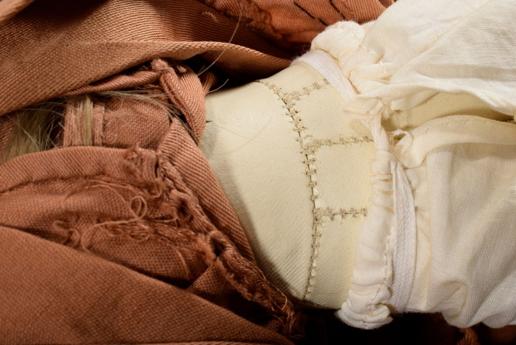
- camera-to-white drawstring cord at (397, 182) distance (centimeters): 8.3
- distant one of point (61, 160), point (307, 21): point (307, 21)
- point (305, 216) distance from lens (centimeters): 8.5
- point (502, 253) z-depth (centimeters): 8.2
